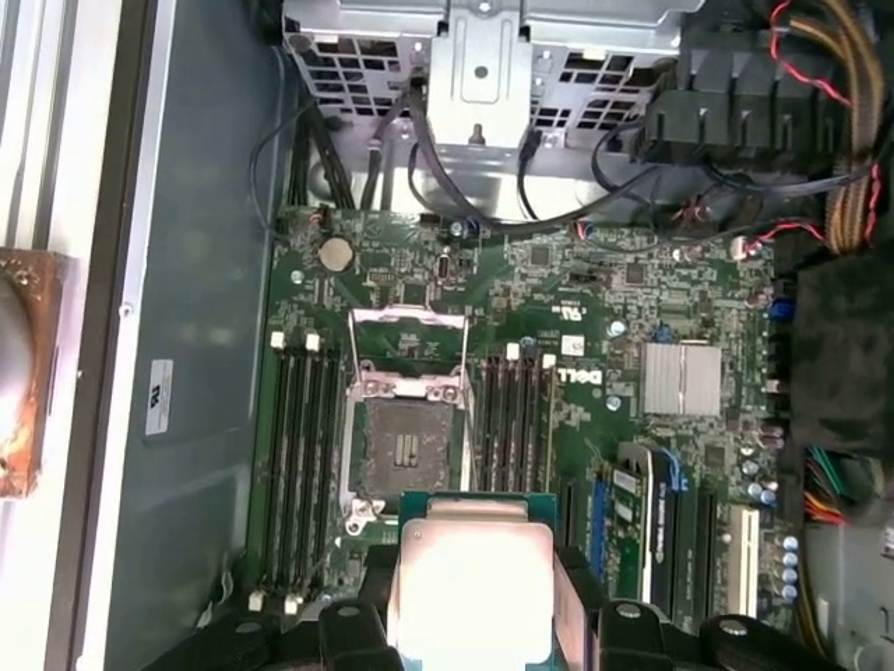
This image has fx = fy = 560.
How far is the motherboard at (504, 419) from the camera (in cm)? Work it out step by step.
Actual span ≈ 30.5 cm
Opposite edges: (258, 409), (776, 431)
Apparent span = sqrt((776 - 258)^2 + (431 - 409)^2) = 518 px
Distance = focal length * actual span / apparent span = 560 * 30.5 / 518 = 33.0 cm
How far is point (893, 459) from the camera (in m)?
0.24
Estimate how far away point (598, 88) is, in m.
0.30
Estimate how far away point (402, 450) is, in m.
0.32
